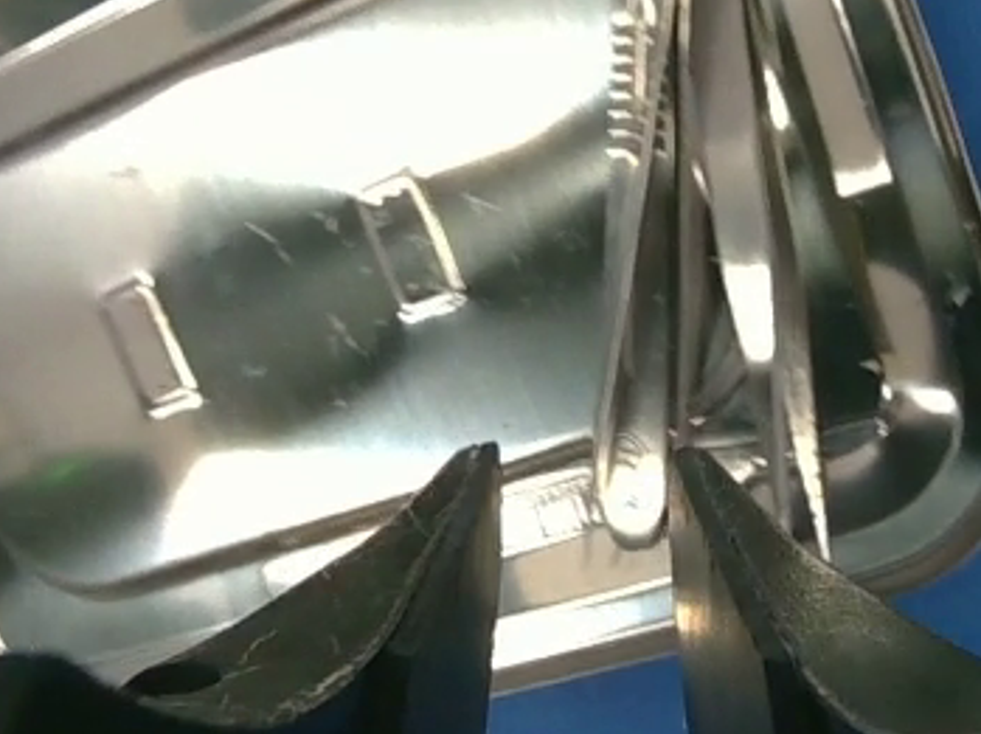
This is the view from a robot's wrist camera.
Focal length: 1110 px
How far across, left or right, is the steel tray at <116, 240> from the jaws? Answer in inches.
left by 3.5 in
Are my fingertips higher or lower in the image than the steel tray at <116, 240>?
lower
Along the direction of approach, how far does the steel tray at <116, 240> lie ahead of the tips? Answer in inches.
2.6 in
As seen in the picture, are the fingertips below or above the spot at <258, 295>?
below
